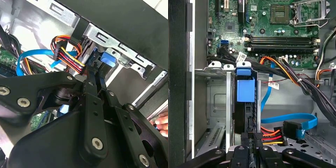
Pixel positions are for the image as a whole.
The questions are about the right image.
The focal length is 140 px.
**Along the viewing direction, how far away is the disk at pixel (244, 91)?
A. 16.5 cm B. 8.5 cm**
A

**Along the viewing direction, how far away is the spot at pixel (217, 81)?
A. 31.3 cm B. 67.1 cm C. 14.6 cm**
A

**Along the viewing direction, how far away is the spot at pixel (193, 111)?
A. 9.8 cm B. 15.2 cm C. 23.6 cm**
B

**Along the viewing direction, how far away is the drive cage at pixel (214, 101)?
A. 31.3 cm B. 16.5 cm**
A

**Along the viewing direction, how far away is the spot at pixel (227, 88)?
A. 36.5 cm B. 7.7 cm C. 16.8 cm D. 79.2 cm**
C

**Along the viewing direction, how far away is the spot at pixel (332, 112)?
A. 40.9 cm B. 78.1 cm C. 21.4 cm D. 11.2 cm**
C

